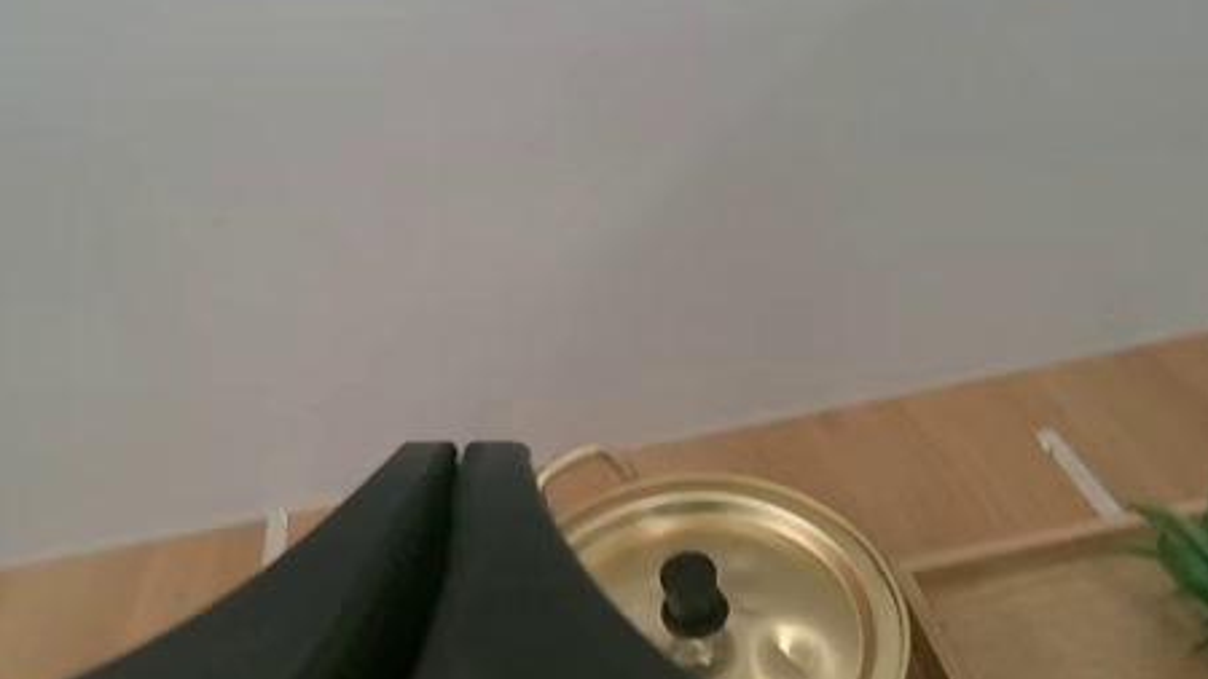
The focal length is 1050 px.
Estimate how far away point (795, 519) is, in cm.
44.0
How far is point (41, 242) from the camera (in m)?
0.526
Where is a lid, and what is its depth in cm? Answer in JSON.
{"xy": [761, 591], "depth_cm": 40.8}
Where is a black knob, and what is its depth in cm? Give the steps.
Location: (696, 610)
Edges: (695, 554), (695, 637)
Span in the image = 637 - 554 = 83 px
Real span ≈ 3.1 cm
Distance = focal length · real span / span in the image = 1050 · 3.1 / 83 = 39.2 cm
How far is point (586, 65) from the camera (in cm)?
51.9
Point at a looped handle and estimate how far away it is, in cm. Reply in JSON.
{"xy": [575, 457], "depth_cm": 57.5}
